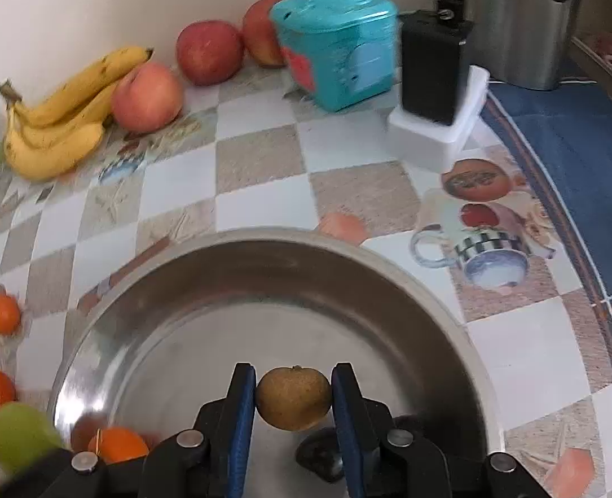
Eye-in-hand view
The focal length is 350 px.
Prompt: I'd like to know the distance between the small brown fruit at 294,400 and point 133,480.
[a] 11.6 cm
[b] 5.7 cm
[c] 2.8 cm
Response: b

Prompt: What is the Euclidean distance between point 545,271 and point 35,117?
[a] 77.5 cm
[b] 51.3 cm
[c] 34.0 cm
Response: b

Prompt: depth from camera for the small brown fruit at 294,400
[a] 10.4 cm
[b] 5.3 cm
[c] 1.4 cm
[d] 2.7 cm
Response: a

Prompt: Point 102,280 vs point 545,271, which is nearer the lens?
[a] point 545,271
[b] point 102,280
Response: a

